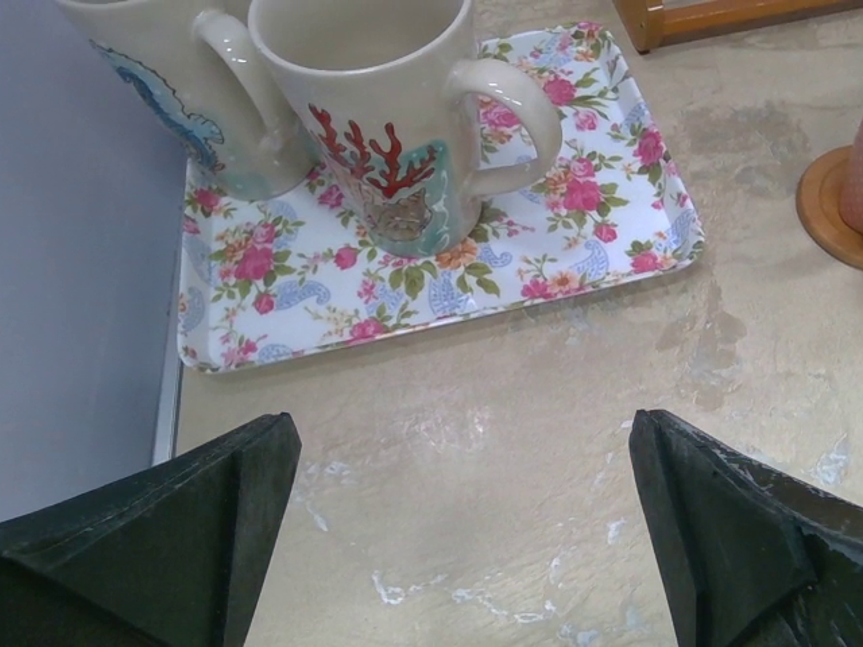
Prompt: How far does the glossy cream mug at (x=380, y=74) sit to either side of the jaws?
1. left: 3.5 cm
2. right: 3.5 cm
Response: 1

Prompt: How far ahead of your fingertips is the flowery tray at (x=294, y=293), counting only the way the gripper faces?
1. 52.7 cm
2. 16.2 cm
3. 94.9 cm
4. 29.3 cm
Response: 2

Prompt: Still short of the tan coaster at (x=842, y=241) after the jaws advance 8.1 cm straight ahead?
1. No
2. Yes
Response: 2

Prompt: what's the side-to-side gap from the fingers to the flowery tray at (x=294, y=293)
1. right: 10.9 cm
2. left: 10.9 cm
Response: 2

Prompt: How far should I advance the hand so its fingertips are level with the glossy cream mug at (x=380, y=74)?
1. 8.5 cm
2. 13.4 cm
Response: 2

